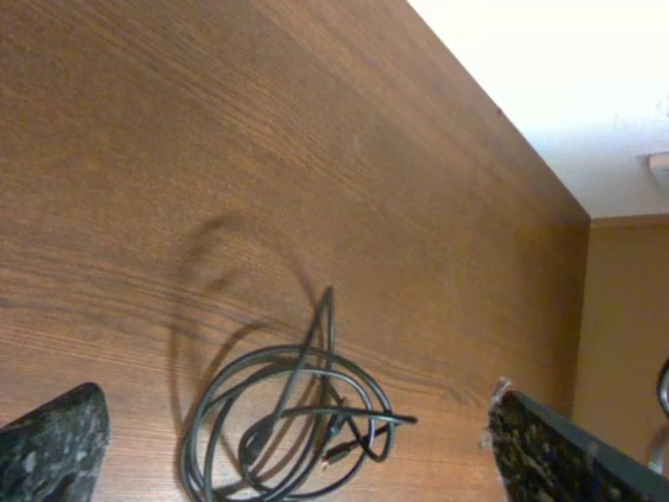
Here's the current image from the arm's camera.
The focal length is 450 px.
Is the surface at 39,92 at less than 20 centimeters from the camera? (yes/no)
No.

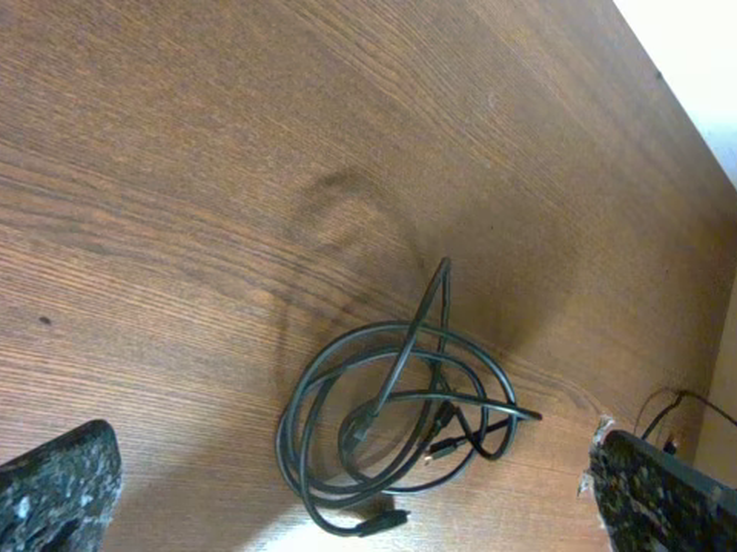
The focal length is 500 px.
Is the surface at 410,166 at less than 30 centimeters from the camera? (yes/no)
No.

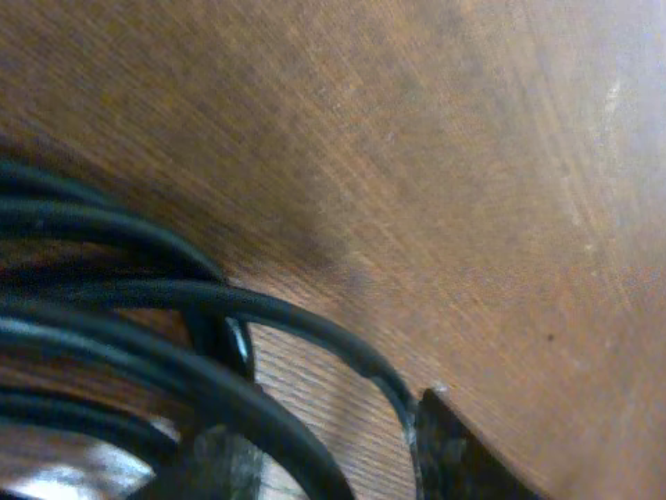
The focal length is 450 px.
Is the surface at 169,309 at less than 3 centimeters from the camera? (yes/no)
No.

